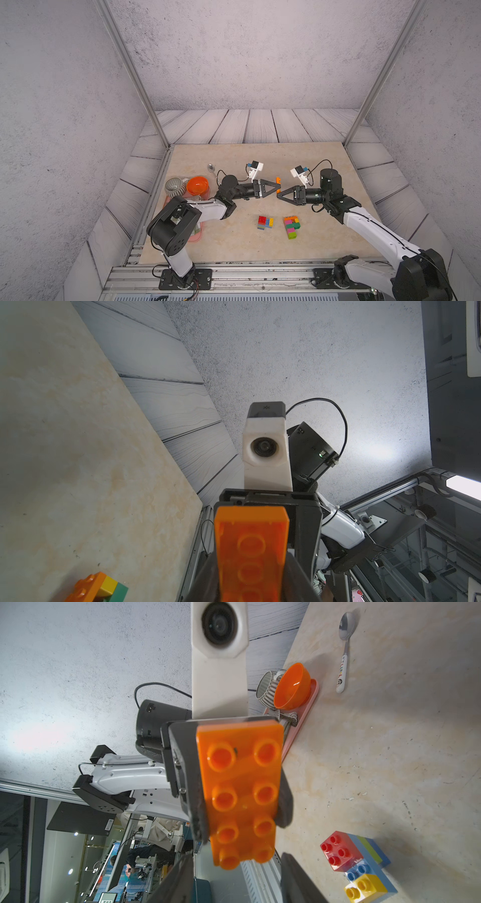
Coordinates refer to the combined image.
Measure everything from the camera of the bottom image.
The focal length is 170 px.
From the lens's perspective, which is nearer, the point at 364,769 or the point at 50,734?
the point at 364,769

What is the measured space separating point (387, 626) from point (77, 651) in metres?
0.834

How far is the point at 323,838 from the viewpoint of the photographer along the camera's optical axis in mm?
300

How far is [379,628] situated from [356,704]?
0.448 ft

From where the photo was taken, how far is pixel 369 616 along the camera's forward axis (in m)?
0.338

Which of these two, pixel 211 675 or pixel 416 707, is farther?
pixel 416 707

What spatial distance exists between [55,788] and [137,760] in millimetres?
654

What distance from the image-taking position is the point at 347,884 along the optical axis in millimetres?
247

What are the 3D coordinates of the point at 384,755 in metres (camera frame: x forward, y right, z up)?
(0.250, 0.218, 0.009)

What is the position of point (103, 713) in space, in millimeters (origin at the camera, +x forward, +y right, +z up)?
(622, -495, 166)

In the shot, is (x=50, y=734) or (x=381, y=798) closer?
(x=381, y=798)

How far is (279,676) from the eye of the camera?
484mm

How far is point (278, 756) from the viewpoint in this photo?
2.41 inches

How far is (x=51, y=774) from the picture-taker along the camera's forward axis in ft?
2.151

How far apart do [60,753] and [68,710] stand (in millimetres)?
162

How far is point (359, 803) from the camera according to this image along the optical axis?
26.3cm

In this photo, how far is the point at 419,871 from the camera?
0.187 metres
